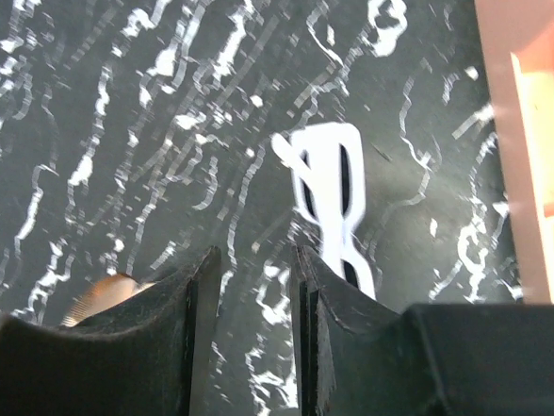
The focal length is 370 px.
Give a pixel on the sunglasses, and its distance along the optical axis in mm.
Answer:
[335, 201], 243 mm

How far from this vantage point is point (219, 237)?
0.873 feet

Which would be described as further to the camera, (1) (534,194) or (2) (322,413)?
(1) (534,194)

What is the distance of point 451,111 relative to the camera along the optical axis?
0.740 feet

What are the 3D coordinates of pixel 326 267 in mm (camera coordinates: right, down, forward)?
(15, 18, 113)

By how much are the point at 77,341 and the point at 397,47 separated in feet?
0.804

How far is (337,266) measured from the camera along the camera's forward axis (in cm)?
24.0

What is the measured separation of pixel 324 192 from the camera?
24.5cm

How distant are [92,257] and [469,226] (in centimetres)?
27.5

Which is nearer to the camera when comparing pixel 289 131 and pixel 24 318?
pixel 289 131

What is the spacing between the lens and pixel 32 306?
0.311 m

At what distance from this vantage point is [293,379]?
25.1 cm

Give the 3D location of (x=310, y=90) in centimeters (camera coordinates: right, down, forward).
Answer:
(2.2, -7.9, 24.9)

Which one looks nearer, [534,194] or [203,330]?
[203,330]

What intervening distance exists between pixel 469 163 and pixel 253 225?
143mm

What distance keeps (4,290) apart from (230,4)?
30.5 cm

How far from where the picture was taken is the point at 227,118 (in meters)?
0.264

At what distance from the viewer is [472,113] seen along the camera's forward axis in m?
0.222
